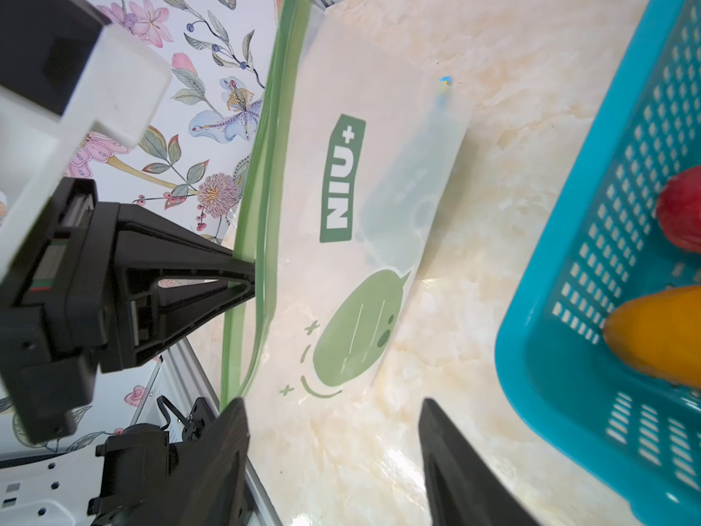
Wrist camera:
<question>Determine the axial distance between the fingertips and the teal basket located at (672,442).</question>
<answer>Approx. 0.9 inches.</answer>
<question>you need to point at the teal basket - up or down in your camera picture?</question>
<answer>Down.</answer>
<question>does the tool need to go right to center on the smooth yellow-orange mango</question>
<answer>Yes.</answer>
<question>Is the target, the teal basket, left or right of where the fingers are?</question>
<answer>Right.</answer>
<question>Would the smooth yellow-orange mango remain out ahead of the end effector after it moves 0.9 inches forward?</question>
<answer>Yes.</answer>
